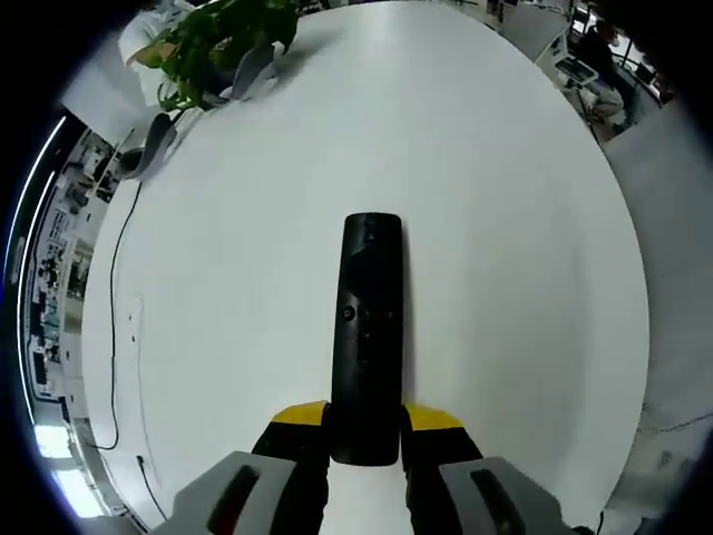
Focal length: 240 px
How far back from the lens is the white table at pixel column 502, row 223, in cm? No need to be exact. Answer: 14 centimeters
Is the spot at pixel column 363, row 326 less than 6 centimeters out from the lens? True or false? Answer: False
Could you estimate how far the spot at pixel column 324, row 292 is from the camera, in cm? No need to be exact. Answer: 15 centimeters
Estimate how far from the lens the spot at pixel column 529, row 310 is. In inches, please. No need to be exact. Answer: 5 inches
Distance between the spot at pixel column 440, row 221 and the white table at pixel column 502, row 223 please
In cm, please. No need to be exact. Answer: 5 centimeters
